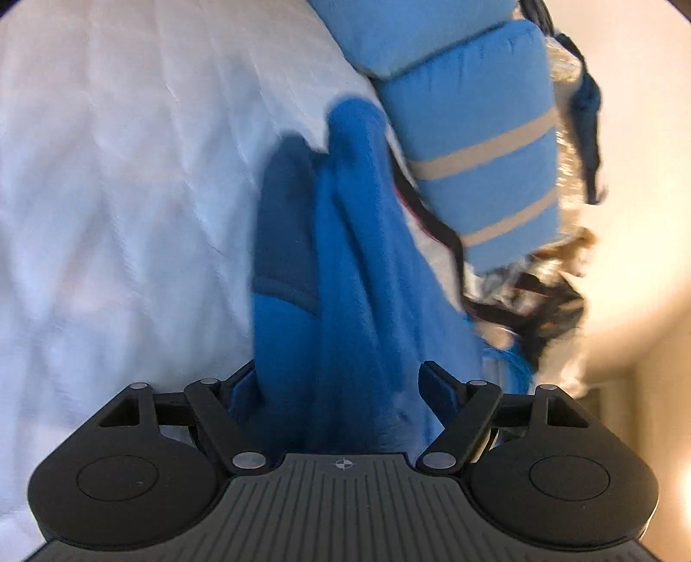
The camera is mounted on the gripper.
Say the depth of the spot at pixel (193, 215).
12.1 centimetres
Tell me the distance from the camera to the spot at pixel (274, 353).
13.9 centimetres
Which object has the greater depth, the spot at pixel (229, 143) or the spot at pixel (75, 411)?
the spot at pixel (229, 143)
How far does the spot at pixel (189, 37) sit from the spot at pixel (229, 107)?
4.9 centimetres
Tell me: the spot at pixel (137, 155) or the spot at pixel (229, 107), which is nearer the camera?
the spot at pixel (137, 155)
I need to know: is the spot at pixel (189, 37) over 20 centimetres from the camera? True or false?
false
